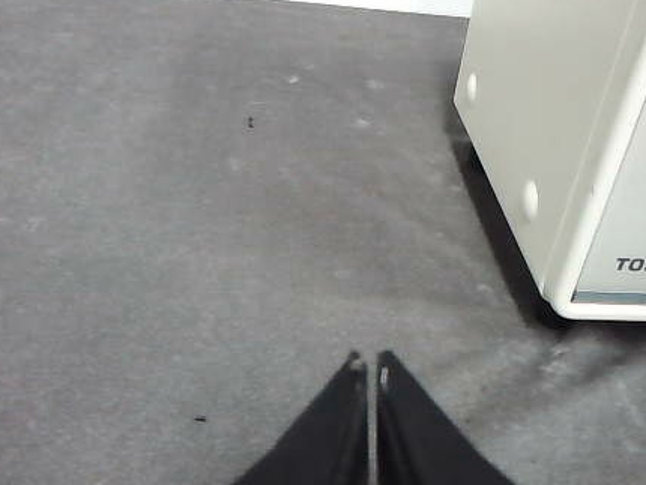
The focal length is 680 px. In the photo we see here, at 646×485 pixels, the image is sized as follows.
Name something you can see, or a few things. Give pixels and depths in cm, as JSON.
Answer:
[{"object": "bare desk", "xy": [153, 194], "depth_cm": 37.8}]

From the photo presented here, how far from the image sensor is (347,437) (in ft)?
0.294

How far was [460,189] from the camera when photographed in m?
0.409

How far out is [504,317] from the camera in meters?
0.316

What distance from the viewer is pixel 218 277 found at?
1.069ft

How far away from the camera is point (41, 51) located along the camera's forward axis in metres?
0.521

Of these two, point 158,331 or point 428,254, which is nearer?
point 158,331

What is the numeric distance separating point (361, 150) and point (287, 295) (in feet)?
0.500

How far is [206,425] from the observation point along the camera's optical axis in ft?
0.843

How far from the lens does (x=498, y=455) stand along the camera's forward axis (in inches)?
9.97

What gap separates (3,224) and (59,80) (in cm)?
17.5

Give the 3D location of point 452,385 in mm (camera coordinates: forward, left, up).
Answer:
(280, -53, -59)

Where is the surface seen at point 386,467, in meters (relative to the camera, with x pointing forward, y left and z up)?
(0.099, -0.009, -0.032)

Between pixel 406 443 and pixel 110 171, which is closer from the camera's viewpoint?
pixel 406 443

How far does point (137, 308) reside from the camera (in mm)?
305

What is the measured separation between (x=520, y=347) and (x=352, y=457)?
0.226 metres

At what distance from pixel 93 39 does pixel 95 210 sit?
24.5 cm

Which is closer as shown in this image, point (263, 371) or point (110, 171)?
point (263, 371)
